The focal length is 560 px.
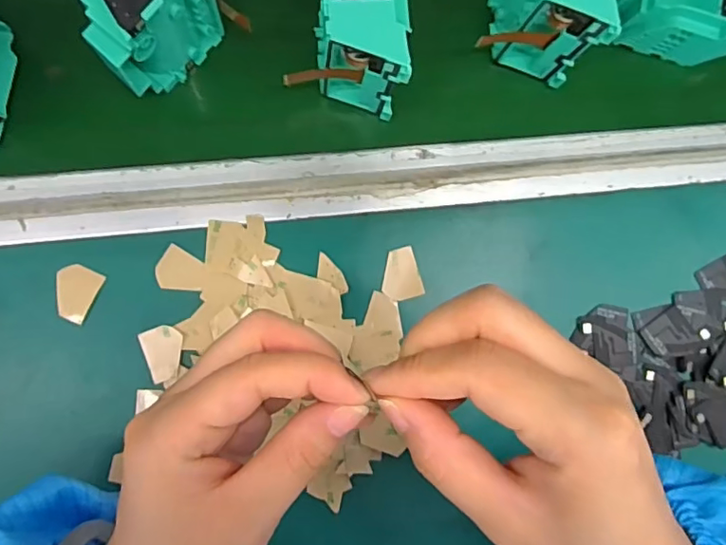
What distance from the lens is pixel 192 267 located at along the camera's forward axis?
1.033 feet

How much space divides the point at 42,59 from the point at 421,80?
0.231 meters

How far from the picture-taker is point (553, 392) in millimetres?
160

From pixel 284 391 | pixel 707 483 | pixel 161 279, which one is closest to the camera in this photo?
pixel 284 391

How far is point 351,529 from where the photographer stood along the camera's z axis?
31.8 cm

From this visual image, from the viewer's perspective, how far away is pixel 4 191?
12.09 inches

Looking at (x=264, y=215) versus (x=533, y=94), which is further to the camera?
(x=533, y=94)

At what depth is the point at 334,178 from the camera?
0.328 metres

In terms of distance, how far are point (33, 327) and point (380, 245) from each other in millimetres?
198

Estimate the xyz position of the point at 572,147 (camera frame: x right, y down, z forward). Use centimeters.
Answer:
(13.0, -7.7, 34.4)

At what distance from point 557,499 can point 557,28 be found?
242 mm

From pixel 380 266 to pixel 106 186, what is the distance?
16.1 centimetres

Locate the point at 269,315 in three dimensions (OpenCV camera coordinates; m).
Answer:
(-0.034, 0.016, 0.201)

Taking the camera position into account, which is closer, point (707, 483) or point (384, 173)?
point (707, 483)

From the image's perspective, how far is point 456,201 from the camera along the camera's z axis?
0.336 m

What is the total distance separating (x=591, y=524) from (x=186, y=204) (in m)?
0.256

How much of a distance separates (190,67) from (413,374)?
0.240 metres

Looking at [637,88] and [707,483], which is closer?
[707,483]

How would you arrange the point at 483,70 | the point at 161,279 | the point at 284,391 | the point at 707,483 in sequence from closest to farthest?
the point at 284,391
the point at 707,483
the point at 161,279
the point at 483,70

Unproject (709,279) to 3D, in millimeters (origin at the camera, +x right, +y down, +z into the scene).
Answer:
(216, 4, 347)

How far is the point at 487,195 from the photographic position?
0.337 m

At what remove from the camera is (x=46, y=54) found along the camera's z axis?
0.318 meters

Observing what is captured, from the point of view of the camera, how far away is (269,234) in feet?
1.052
